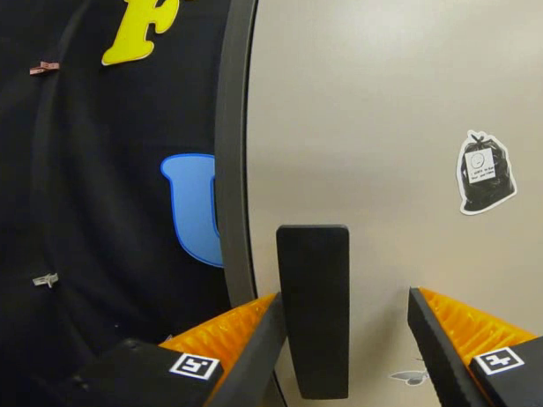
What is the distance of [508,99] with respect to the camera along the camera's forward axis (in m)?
0.108

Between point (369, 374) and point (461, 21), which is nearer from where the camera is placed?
point (461, 21)

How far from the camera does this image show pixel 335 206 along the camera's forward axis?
138 millimetres

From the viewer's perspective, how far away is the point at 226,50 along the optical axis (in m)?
0.130

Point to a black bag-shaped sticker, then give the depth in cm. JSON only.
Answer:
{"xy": [486, 173], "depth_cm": 12.2}

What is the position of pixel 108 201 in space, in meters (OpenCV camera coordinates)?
(-0.423, 0.008, 0.658)

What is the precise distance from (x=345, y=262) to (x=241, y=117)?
9.2 centimetres

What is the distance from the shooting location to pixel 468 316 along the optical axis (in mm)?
87

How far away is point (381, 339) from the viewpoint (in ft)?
0.481

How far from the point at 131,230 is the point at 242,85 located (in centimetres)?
65.7

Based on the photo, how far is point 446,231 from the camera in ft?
0.434

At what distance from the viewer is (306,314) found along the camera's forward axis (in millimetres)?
130

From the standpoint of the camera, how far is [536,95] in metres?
0.103

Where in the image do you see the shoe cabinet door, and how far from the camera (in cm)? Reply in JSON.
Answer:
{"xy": [427, 133], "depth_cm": 12.3}

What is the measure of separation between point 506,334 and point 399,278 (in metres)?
0.076

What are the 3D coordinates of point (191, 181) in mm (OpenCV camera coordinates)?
(-183, -51, 641)

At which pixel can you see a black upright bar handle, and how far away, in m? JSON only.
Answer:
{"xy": [313, 310], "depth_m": 0.129}

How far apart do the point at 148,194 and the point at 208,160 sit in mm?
181

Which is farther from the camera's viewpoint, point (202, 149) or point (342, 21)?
point (202, 149)
